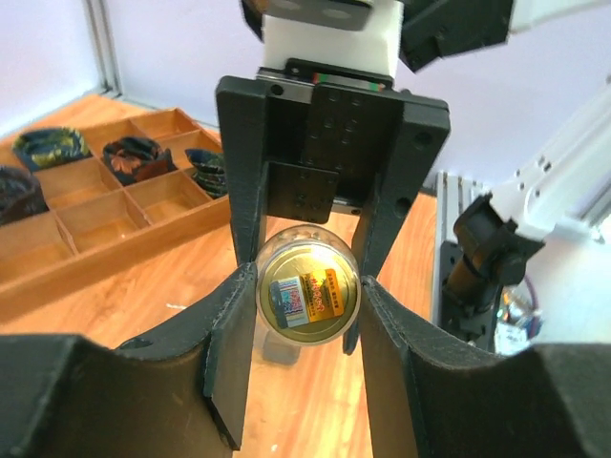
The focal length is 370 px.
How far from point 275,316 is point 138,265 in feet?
1.255

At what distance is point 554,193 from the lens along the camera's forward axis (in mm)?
363

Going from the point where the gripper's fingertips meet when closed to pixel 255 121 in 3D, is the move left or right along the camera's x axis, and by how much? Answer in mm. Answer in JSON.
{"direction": "left", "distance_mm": 23}

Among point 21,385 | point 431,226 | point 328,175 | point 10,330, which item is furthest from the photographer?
point 431,226

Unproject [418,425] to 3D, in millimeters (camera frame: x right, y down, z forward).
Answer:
(19, 34, 65)

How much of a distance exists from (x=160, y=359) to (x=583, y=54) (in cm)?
73.3

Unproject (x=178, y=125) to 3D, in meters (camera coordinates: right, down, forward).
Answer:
(-0.239, -0.192, 0.665)

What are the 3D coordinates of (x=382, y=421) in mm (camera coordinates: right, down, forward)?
(18, 49, 96)

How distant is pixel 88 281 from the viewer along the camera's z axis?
42.4cm

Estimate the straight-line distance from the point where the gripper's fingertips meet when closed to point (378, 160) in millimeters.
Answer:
75

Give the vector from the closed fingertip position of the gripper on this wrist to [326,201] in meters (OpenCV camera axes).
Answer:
(0.010, -0.036, 0.068)

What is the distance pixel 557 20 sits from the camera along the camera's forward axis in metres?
0.546

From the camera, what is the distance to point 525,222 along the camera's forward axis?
0.381m

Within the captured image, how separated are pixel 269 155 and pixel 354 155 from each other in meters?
0.046

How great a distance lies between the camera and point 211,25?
0.690 meters

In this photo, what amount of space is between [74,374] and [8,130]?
0.798 m

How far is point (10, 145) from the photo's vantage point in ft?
1.682

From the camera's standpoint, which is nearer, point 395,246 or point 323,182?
point 323,182

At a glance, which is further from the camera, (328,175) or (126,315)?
(126,315)

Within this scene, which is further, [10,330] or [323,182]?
[10,330]

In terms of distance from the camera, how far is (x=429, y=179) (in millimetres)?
757

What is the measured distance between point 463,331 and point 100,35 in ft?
2.791

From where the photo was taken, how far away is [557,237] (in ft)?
2.167

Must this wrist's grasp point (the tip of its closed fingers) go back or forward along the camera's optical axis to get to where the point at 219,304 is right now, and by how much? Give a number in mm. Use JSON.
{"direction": "back", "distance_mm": 47}

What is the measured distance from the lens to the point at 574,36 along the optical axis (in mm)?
553

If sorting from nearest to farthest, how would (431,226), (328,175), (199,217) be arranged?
(328,175)
(199,217)
(431,226)

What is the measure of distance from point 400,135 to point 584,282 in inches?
23.26
